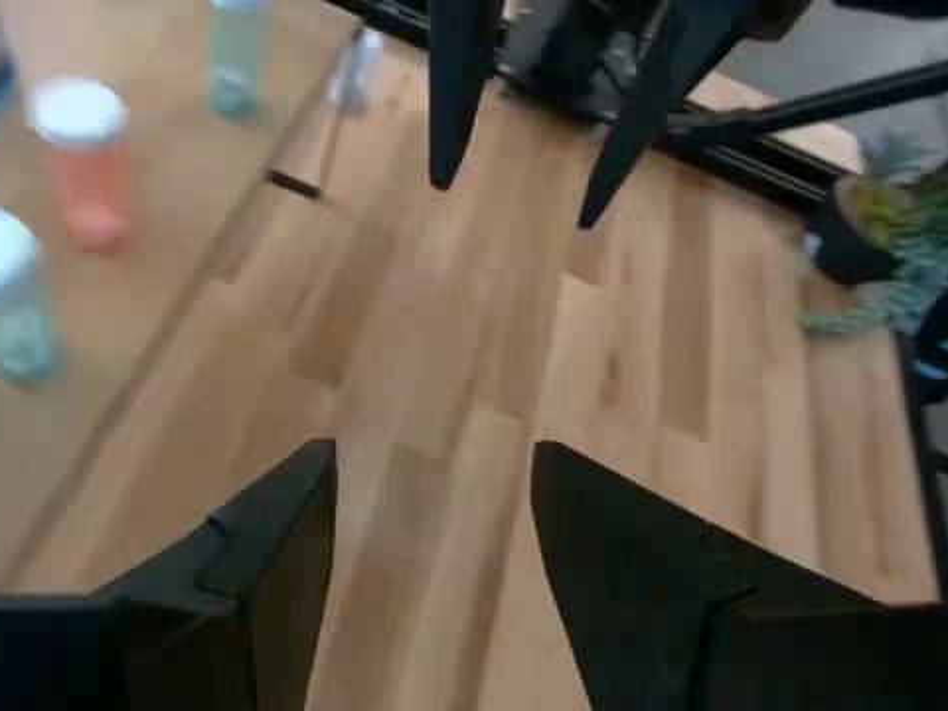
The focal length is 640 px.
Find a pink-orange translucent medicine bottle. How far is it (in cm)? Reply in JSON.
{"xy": [78, 115], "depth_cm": 20.2}
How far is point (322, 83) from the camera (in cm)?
33.1
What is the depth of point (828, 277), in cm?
59.0
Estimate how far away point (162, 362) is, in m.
0.392
